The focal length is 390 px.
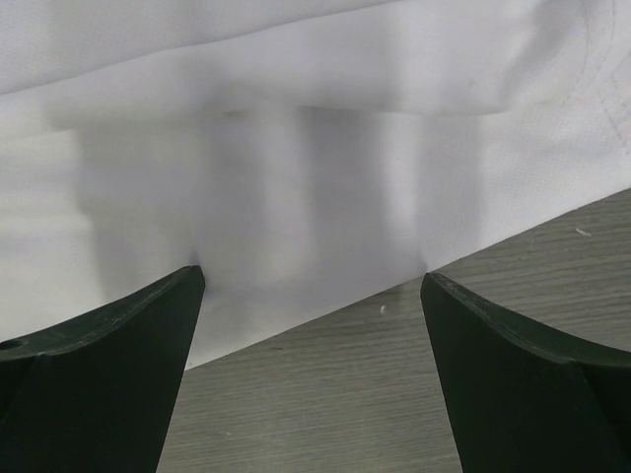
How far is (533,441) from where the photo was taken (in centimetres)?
7.5

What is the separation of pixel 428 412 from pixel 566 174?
0.412 ft

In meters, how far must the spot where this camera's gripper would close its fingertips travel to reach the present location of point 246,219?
0.034

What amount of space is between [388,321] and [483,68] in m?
0.109

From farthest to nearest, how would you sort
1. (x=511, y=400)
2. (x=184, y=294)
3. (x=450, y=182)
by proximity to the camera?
(x=450, y=182) → (x=184, y=294) → (x=511, y=400)

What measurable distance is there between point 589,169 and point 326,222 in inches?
4.50

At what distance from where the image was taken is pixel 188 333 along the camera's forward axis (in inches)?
5.39

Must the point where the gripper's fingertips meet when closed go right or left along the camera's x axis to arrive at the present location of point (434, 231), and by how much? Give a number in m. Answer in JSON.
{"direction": "right", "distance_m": 0.052}

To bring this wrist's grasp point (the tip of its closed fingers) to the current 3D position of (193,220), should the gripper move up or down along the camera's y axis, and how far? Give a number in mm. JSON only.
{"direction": "up", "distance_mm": 24}

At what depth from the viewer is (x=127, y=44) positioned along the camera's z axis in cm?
12.7

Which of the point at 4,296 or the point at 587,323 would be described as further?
the point at 587,323

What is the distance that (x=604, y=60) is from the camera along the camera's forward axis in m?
0.150

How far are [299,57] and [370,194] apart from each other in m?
0.057

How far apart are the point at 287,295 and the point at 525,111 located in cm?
12.0

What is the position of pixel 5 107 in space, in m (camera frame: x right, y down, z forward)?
(-0.104, -0.043, 0.127)

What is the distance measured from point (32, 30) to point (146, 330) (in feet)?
0.342

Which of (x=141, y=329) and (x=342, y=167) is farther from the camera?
(x=342, y=167)

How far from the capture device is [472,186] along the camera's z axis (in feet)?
0.517

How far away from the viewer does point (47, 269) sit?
142 millimetres

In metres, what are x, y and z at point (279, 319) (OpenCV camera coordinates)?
(-0.016, 0.035, 0.162)

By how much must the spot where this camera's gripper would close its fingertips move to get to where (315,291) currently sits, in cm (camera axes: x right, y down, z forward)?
(0.2, 0.5, 1.2)

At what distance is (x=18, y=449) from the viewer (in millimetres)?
64

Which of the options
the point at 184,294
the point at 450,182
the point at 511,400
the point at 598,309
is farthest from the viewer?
the point at 598,309

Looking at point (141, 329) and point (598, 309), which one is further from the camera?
point (598, 309)

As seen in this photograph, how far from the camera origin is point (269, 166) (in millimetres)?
141

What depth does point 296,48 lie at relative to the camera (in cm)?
13.5

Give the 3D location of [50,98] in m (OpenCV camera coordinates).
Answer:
(-0.090, -0.046, 0.128)
